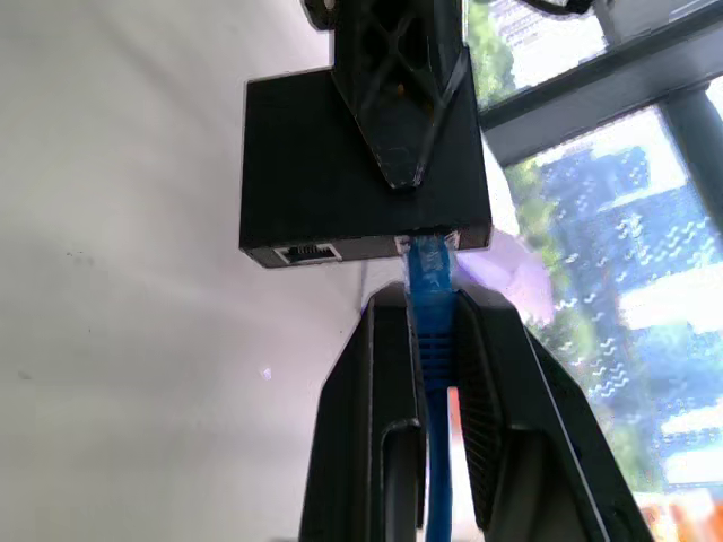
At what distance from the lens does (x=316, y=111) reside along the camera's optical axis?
10.4 cm

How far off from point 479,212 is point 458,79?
30 mm

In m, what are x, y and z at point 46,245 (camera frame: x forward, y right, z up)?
(0.143, -0.100, 0.008)

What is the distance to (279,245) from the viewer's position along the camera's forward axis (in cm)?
9.9

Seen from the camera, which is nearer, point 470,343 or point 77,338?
point 470,343

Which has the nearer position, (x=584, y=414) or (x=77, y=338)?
(x=584, y=414)

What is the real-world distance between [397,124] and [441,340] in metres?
0.04

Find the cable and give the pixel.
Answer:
(430, 305)

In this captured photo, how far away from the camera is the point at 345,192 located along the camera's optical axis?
0.10 meters

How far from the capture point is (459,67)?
0.10 metres

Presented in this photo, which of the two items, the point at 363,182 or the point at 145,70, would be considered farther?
the point at 145,70

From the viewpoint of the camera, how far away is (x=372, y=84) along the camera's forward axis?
0.312ft

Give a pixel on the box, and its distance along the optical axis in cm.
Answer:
[338,169], 10.0 cm

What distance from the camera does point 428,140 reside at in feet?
0.29

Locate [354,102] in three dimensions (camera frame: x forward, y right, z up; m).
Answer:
(0.097, 0.000, 0.037)

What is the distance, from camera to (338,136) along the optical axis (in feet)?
0.33

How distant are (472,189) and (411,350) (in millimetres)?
37

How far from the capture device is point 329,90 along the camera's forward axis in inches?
4.12

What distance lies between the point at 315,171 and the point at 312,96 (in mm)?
19
